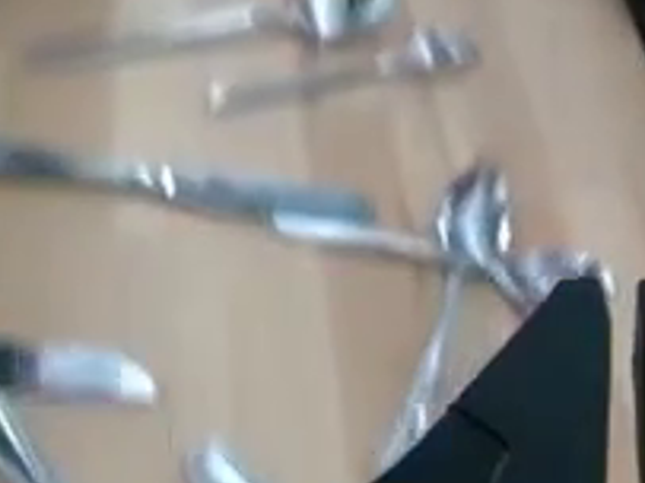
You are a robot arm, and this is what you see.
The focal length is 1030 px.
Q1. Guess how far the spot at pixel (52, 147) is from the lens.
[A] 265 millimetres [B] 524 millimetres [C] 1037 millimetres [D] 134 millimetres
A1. B

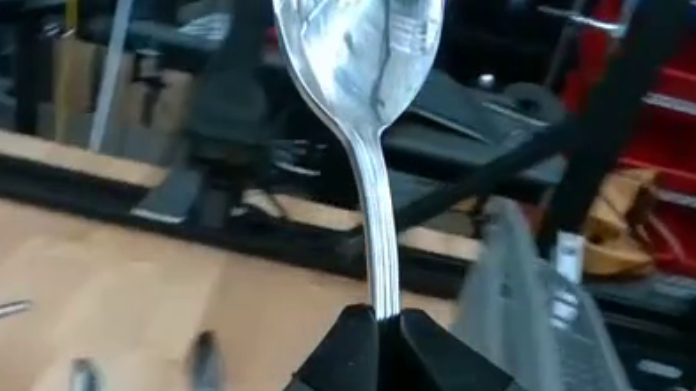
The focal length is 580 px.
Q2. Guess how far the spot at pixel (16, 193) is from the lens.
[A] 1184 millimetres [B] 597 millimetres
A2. B

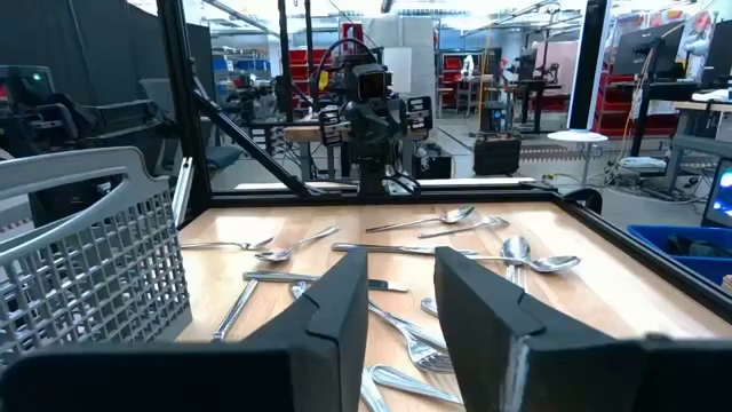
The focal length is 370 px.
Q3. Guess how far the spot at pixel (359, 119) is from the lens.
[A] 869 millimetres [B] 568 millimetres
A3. B

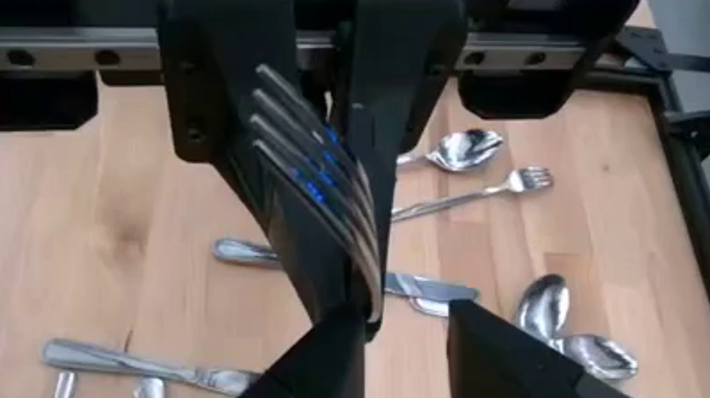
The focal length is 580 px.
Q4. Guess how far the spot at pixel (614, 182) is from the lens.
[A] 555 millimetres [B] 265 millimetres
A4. A

